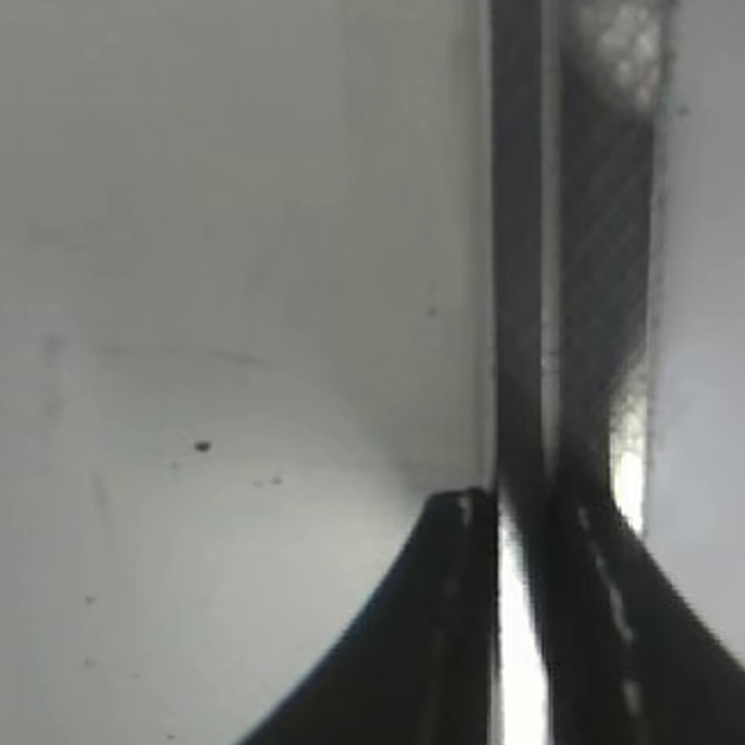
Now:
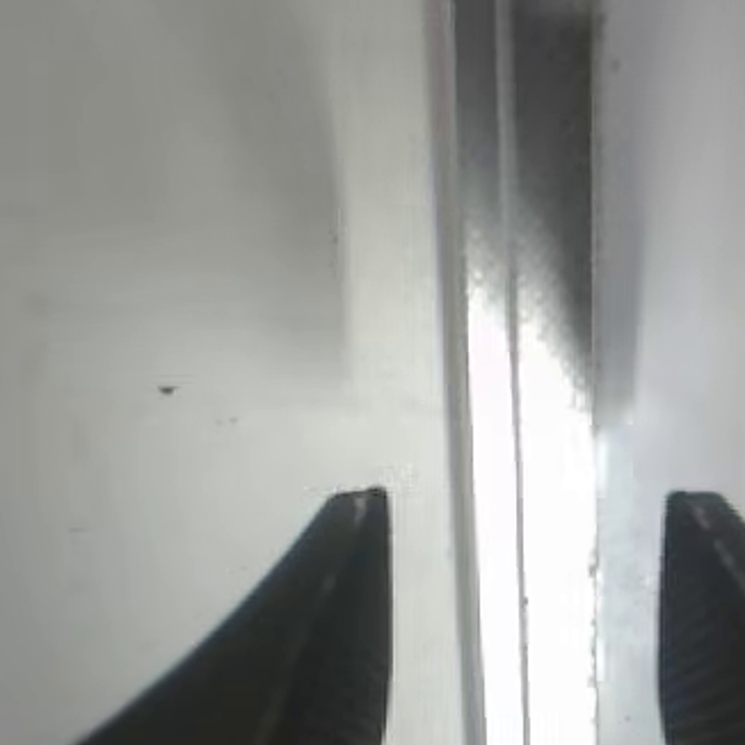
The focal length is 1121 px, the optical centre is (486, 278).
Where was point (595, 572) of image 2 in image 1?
hidden
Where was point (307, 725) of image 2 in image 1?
on the gripper
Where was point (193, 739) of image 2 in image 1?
on the gripper
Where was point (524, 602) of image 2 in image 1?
hidden
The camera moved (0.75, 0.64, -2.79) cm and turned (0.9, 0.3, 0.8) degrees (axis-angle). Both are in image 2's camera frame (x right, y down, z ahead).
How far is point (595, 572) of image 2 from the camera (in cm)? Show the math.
Same point in image 1: hidden, so can't triangulate
Depth ≈ 16.3 cm
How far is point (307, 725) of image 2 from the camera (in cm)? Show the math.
Same point in image 1: it moves with the camera, so can't triangulate
Depth ≈ 7.9 cm
